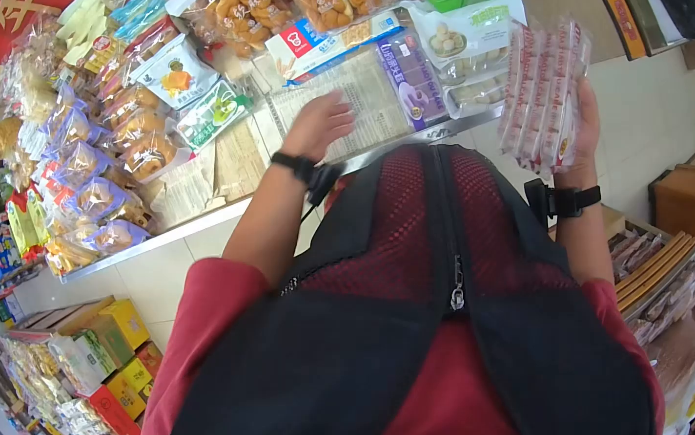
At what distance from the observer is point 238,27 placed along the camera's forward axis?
0.427 m

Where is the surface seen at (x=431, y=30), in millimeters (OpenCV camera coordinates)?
(140, -282, 386)

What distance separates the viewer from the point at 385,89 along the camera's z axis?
1.714 ft

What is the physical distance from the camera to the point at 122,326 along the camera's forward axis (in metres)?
1.435

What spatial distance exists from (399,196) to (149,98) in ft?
1.878

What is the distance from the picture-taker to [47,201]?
1.863 ft

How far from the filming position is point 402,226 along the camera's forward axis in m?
0.252

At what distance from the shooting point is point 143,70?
43.9 centimetres

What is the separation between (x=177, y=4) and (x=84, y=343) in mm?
1873

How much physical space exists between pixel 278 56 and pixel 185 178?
0.358 m

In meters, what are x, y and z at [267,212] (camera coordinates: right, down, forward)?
(-0.106, -0.007, 0.392)

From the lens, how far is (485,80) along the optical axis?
42.9cm

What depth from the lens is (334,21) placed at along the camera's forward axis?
406mm

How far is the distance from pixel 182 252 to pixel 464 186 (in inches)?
63.04

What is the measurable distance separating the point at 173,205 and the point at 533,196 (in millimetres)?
740

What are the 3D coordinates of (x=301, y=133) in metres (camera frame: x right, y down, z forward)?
(-0.065, -0.119, 0.412)

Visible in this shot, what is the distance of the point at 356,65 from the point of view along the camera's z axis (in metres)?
0.514

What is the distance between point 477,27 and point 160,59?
0.567 meters
